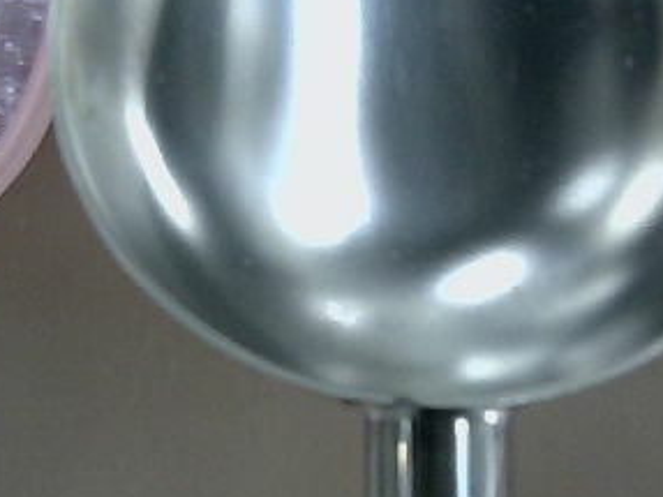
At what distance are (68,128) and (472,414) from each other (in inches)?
2.80

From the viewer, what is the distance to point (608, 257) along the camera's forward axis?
13.4 cm

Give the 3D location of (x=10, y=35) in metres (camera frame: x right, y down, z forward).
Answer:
(-0.101, -0.066, 0.344)

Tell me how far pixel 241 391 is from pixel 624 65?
281mm

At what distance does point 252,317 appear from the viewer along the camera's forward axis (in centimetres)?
13.4

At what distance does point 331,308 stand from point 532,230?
0.089ft

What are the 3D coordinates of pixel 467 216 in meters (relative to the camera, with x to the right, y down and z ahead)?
(0.017, -0.004, 0.134)

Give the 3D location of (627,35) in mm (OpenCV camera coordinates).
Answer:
(38, -27, 139)

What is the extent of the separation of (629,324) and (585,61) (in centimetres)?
3.4

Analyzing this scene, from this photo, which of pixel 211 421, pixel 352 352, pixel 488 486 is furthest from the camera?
pixel 211 421

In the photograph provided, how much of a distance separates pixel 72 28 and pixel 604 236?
0.249 feet

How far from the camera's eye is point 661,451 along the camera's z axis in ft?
1.280

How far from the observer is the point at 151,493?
39.8 centimetres

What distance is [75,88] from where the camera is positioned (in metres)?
0.146

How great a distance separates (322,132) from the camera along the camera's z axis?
13.7cm

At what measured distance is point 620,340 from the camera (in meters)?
0.132

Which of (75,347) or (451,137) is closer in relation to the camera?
(451,137)

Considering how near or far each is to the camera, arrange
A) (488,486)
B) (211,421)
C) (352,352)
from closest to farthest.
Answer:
(488,486) < (352,352) < (211,421)

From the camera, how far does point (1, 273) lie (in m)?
0.407

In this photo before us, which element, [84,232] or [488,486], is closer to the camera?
[488,486]

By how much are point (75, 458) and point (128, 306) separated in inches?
2.41

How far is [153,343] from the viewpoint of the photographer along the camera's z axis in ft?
1.319

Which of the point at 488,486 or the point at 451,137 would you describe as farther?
the point at 451,137
